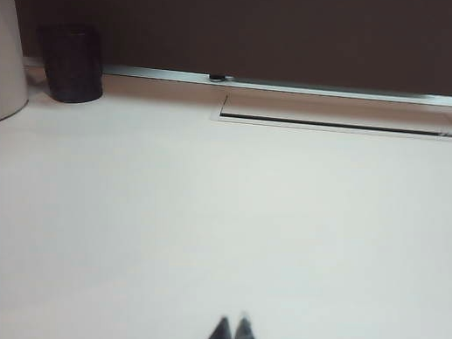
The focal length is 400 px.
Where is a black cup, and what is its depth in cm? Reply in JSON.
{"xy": [73, 63], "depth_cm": 57.5}
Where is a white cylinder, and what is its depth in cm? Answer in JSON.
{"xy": [3, 44], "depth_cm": 50.0}
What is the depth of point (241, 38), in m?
0.665
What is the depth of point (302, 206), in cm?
41.8
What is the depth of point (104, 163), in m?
0.460
